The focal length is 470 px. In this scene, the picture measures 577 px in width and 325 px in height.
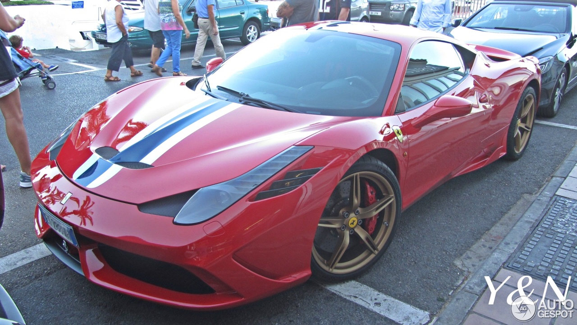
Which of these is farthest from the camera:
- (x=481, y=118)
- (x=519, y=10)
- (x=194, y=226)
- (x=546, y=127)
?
(x=519, y=10)

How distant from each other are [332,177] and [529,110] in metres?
3.22

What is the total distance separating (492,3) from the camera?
7.40m

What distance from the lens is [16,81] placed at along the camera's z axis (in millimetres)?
3594

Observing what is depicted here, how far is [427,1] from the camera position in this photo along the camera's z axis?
7.62 meters

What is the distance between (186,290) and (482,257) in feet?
6.20

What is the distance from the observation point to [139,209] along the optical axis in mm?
2023

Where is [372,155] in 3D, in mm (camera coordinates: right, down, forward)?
(479, -42, 2668)

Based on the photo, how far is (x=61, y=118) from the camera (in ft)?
18.2

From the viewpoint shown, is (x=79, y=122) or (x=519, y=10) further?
(x=519, y=10)

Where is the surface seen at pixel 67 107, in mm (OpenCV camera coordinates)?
(-2863, -711, 6082)

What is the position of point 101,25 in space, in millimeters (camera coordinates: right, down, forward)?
(-4270, -3116, 10711)

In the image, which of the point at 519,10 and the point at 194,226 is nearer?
the point at 194,226

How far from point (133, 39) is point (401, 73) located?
848cm

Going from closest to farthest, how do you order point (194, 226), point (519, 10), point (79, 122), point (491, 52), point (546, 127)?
1. point (194, 226)
2. point (79, 122)
3. point (491, 52)
4. point (546, 127)
5. point (519, 10)

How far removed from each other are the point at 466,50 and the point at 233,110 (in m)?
2.23

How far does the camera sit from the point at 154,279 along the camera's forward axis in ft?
6.80

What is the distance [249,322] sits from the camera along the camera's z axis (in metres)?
2.28

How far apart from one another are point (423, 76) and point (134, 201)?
212cm

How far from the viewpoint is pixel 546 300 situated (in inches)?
98.9

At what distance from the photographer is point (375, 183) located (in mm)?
2623

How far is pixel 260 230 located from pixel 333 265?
64cm

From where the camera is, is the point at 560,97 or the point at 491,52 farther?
the point at 560,97
